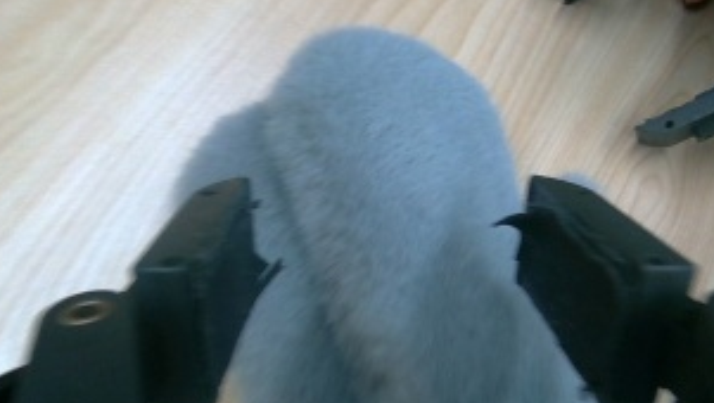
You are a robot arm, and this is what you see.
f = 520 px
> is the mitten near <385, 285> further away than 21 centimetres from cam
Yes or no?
no
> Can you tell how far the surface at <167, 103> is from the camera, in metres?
about 0.204 metres
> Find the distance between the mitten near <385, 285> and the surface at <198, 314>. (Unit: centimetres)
about 8.7 centimetres
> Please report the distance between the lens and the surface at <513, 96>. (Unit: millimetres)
about 230 millimetres
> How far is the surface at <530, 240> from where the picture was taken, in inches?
about 4.1 inches
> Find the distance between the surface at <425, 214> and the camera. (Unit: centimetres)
about 16.6 centimetres
